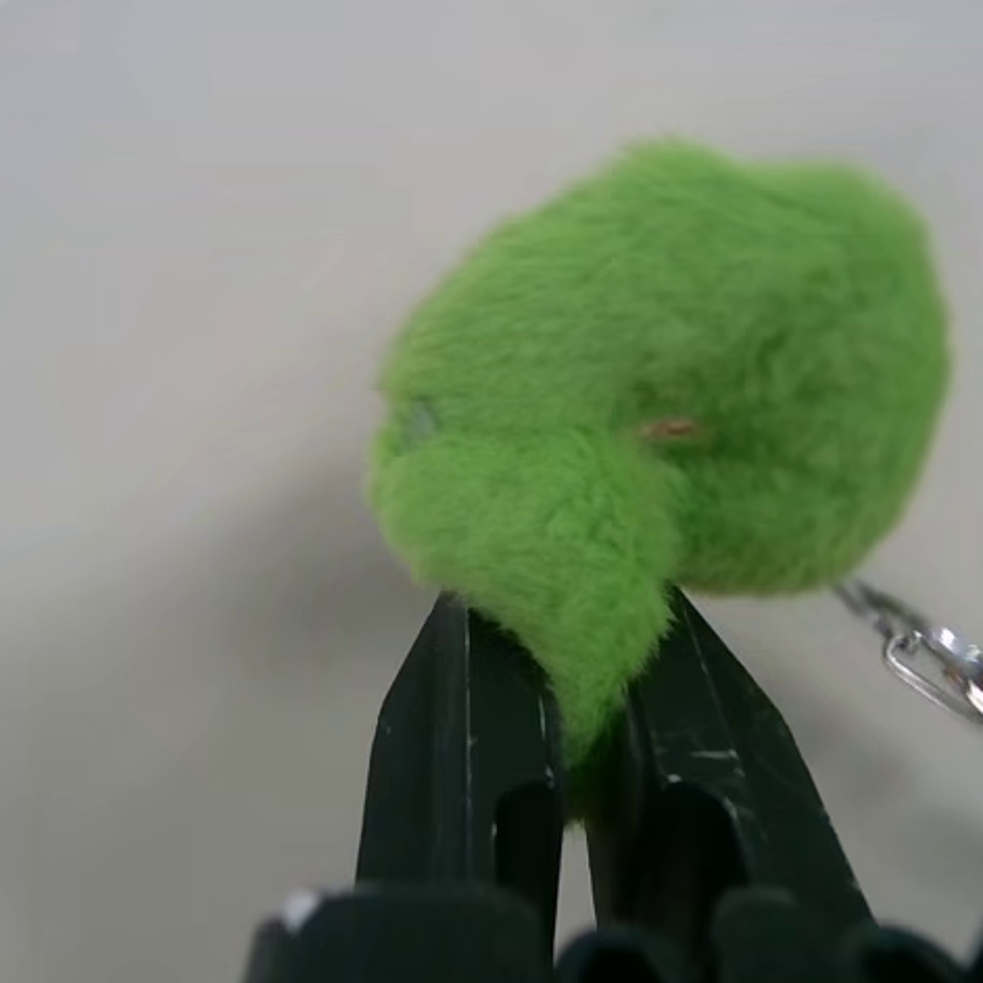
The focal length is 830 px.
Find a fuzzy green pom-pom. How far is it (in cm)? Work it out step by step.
Pixel: (675, 376)
Edge pixels: (419, 578), (921, 225)
Size in the image = sqrt((921 - 419)**2 + (578 - 225)**2) = 614 px
True size ~ 5.4 cm
Depth = focal length * true size / size in the image = 830 * 5.4 / 614 = 7.3 cm
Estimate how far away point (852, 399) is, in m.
0.070
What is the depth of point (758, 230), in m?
0.068
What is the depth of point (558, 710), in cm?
6.6
